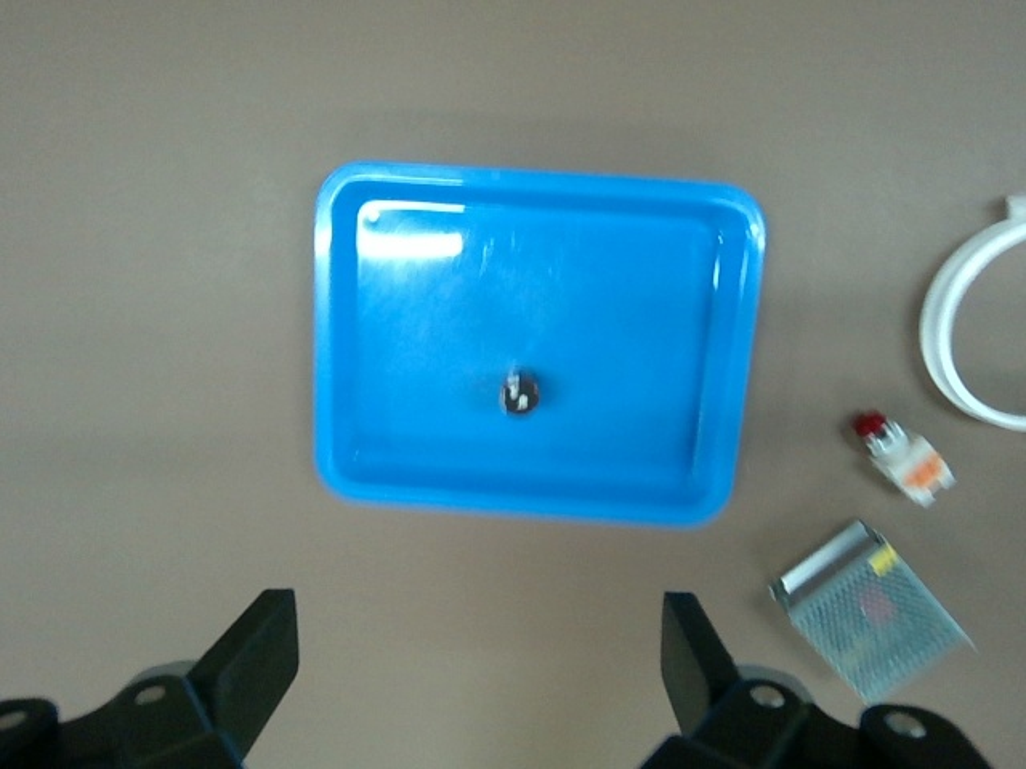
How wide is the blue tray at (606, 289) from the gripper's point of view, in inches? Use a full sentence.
The real width of the blue tray at (606, 289) is roughly 13.2in.
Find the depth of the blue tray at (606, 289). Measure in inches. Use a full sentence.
The distance between the lens and the blue tray at (606, 289) is 19.4in.
